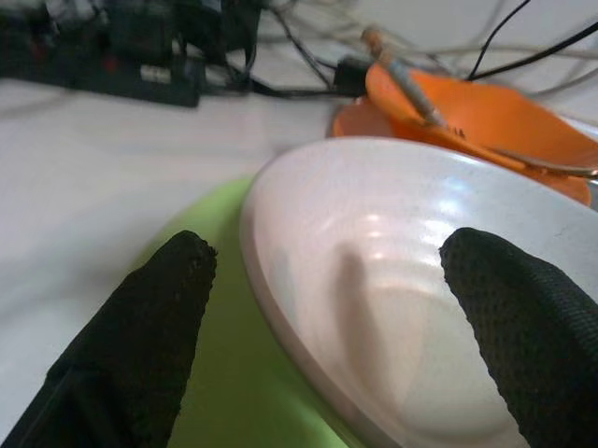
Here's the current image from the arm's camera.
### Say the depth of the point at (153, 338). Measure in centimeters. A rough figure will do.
6 cm

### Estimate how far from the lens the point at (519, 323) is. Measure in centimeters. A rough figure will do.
7 cm

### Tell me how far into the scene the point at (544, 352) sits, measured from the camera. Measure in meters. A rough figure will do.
0.06 m

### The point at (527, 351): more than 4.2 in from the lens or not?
no

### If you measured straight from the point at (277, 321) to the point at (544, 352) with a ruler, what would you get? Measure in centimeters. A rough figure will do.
5 cm

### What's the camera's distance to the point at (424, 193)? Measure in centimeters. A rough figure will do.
18 cm

